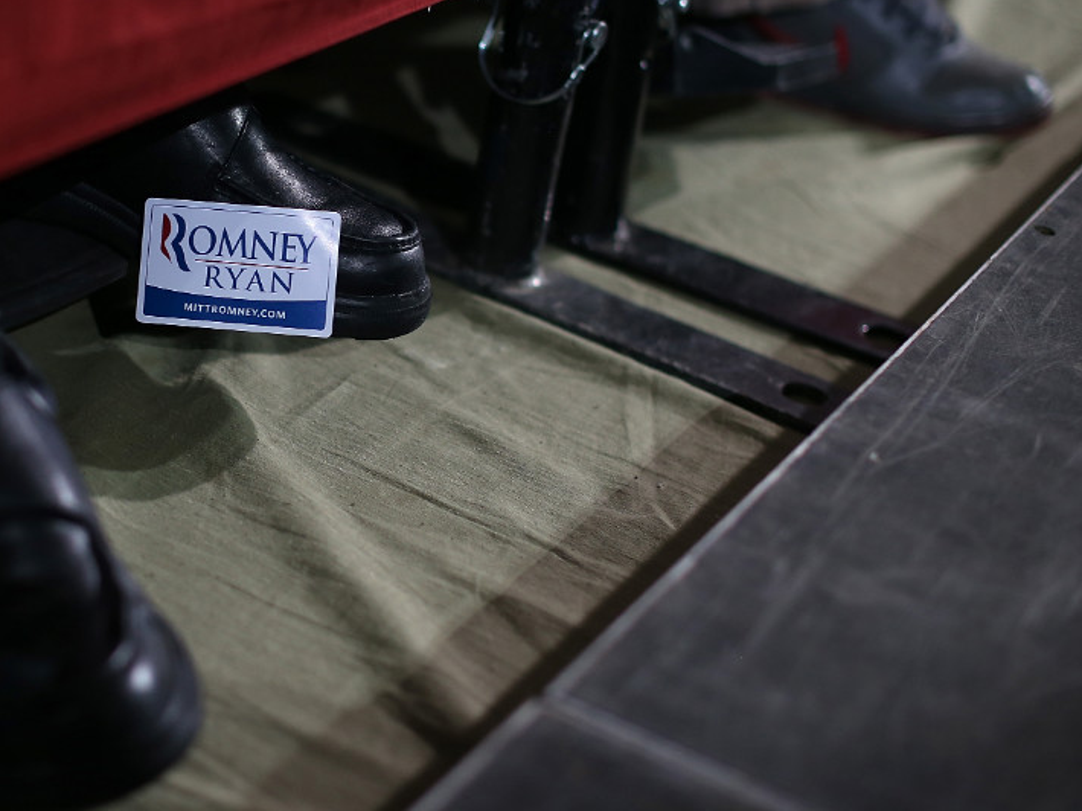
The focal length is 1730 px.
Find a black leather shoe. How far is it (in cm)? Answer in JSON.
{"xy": [279, 180], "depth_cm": 100.1}
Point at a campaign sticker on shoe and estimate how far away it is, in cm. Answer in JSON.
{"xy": [238, 267], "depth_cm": 99.7}
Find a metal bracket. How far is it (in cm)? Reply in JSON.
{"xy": [747, 291], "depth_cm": 118.4}
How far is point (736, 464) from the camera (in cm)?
101.7
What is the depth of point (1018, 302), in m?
1.037
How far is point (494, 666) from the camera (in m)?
0.874
